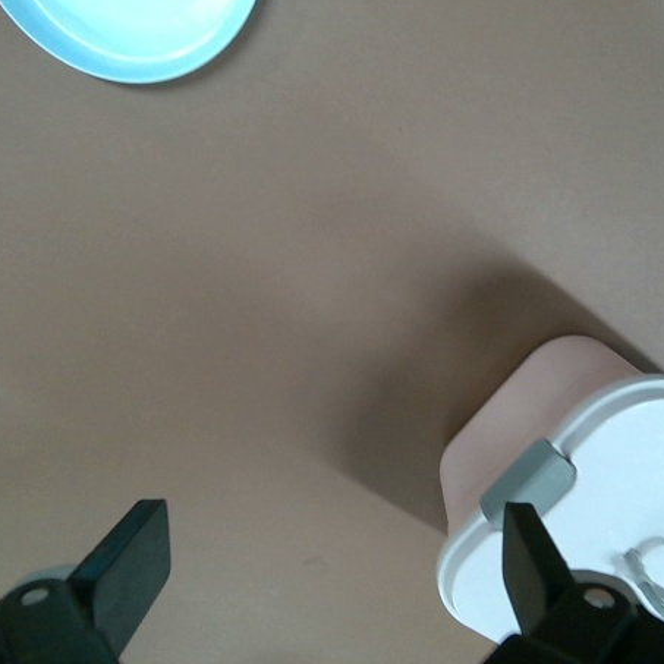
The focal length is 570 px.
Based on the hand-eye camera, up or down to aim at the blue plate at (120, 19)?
up
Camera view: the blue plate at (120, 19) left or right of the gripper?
left
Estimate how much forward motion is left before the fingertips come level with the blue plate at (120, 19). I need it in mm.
238 mm
